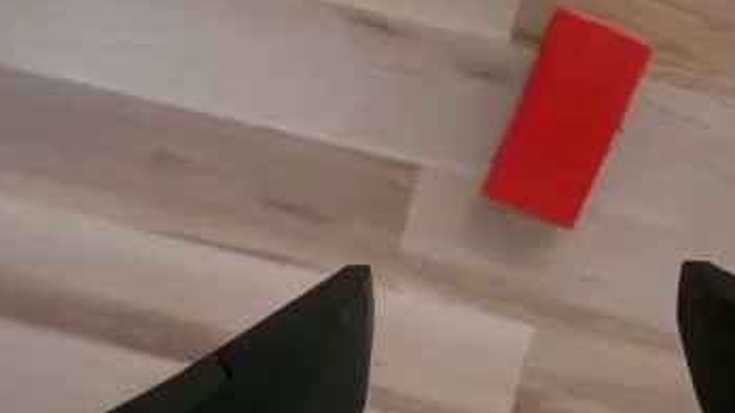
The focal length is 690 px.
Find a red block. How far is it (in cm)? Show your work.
Position in the image: (566, 115)
Edge pixels: (528, 214), (606, 24)
Apparent size = sqrt((606 - 528)^2 + (214 - 24)^2) = 205 px
Physical size: about 6.1 cm
Depth = focal length * physical size / apparent size = 690 * 6.1 / 205 = 20.5 cm
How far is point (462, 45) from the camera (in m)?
0.219
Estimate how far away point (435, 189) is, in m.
0.227
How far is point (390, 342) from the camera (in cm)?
23.6
